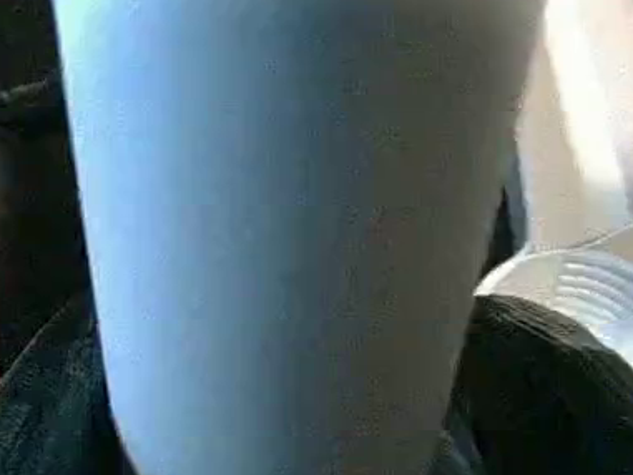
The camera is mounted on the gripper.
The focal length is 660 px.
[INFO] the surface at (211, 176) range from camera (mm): 51
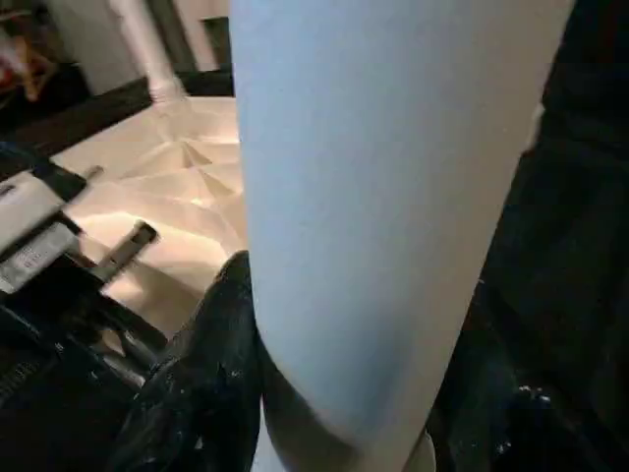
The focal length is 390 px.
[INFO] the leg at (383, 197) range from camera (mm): 48
